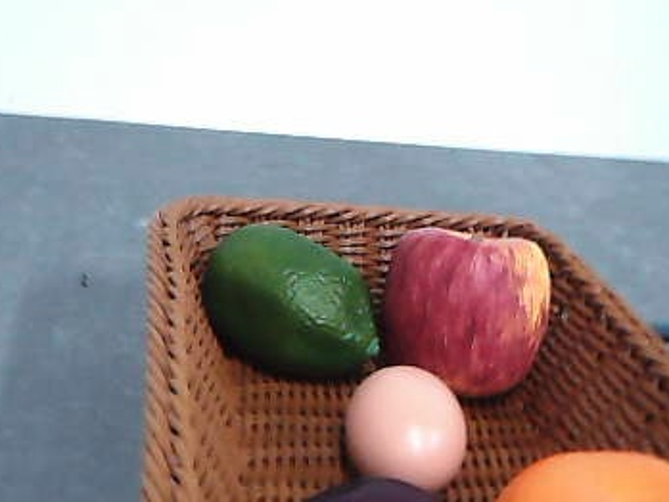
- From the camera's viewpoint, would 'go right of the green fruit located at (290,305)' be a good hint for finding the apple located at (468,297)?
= yes
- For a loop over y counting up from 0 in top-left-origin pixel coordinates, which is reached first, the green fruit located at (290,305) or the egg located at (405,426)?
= the green fruit
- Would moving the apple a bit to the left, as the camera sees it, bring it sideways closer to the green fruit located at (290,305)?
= yes
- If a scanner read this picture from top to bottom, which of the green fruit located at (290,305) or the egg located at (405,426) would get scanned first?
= the green fruit
